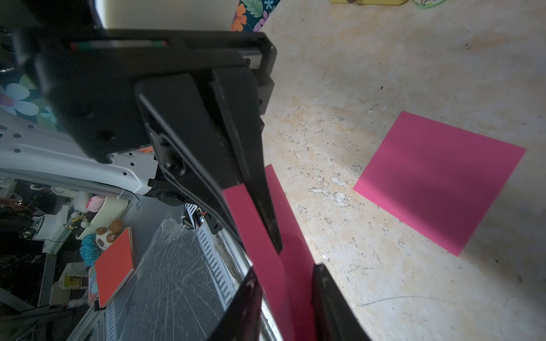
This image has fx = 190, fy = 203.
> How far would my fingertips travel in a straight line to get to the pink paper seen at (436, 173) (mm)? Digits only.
270
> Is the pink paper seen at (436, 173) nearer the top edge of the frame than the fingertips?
yes
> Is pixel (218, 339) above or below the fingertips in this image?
below
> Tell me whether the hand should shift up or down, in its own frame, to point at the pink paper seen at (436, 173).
down
